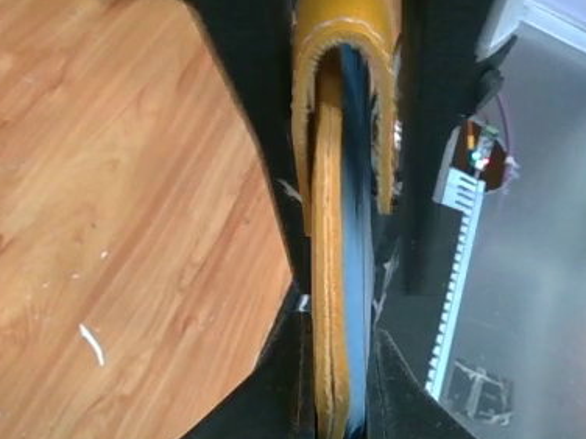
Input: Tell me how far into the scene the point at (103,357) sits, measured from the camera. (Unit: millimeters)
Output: 475
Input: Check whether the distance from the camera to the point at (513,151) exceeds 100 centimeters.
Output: no
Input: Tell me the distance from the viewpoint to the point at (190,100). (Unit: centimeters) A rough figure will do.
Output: 62
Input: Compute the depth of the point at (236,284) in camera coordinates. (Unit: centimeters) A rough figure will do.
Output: 53
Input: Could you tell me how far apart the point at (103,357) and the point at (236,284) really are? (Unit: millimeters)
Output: 113
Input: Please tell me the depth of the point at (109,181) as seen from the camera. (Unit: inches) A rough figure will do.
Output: 22
